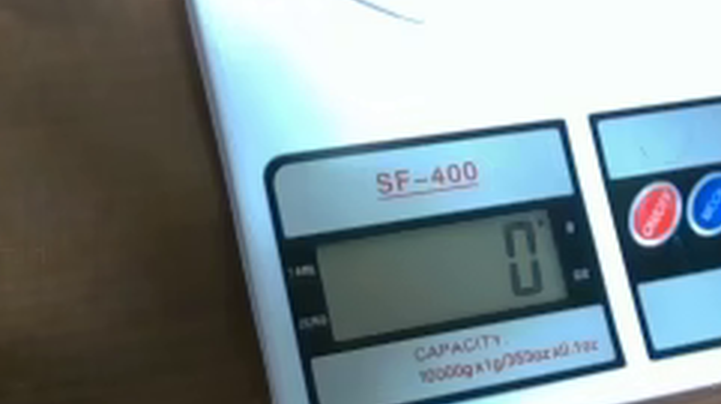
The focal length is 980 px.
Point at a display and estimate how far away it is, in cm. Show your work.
Pixel: (459, 270)
Edges: (323, 295), (556, 252)
Apparent span = √((556 − 323)² + (295 − 252)²) = 237 px
Real span ≈ 5.1 cm
Distance from the camera = focal length × real span / apparent span = 980 × 5.1 / 237 = 21.1 cm
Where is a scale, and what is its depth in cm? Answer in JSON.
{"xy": [563, 207], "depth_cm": 20.8}
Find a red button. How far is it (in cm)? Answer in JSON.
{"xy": [659, 202], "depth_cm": 21.3}
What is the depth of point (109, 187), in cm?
21.2
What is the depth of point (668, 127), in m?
0.217
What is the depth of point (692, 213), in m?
0.214
